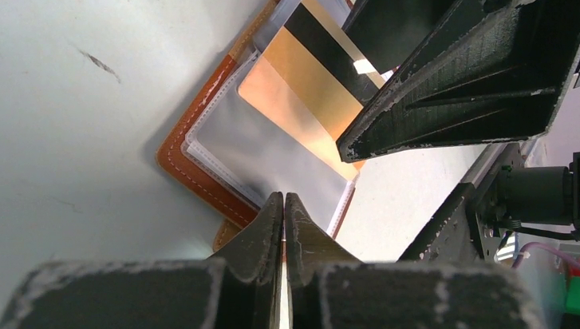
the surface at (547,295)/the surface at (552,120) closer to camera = The surface at (552,120)
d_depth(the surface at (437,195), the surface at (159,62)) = 16.7cm
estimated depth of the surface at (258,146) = 15.3cm
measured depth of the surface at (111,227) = 11.6cm
